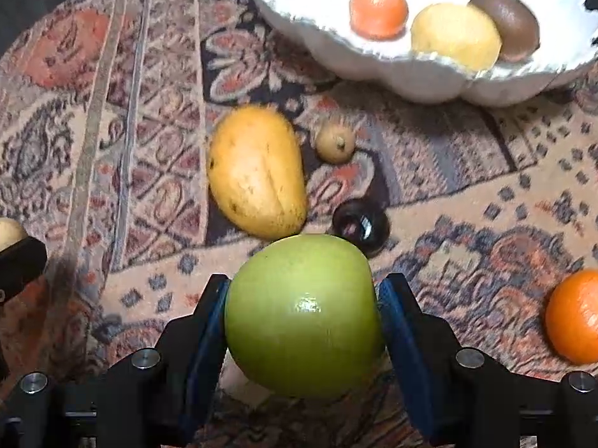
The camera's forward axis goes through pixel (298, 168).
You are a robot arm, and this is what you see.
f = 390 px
Using a camera-centered coordinate system with x right, y down, z forward, where is the lemon, in m? 0.092, -0.089, 0.221
Assuming the axes x right, y down, z forward, what is the location of the mango in m relative to the camera? -0.023, -0.004, 0.190
Give three numbers, x, y, z, in m: the position of the dark plum relative to the camera, with axes x right, y down, z forward. 0.026, 0.022, 0.181
Suppose the camera sits at the origin with axes x right, y down, z forward. Where, in m, is the green apple? 0.000, 0.035, 0.089
I need the 3D location of the tangerine in the camera's coordinate frame (x right, y down, z forward). What is it in m? 0.053, -0.124, 0.267
Using a camera-centered coordinate system with x right, y down, z forward, where is the kiwi, in m? 0.143, -0.111, 0.238
